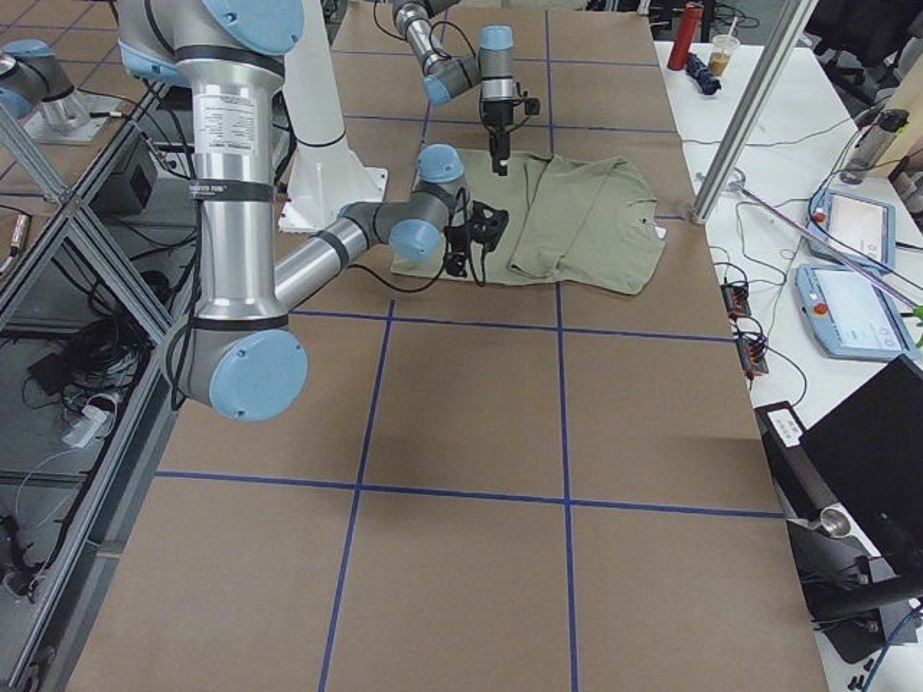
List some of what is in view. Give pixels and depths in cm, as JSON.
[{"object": "long reacher grabber tool", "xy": [737, 185], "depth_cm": 167.9}, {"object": "aluminium frame post", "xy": [791, 25], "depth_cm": 102.3}, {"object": "black laptop", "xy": [858, 466], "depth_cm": 89.6}, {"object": "red cylindrical bottle", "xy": [687, 32], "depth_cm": 195.8}, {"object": "folded dark blue umbrella", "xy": [697, 68], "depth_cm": 203.3}, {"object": "iced coffee cup", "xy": [720, 52], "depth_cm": 203.1}]
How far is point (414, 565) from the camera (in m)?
0.940
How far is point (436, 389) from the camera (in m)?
1.142
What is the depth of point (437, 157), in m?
0.893
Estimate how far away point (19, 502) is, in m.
1.717
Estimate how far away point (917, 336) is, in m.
1.326
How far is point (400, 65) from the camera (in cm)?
190.3
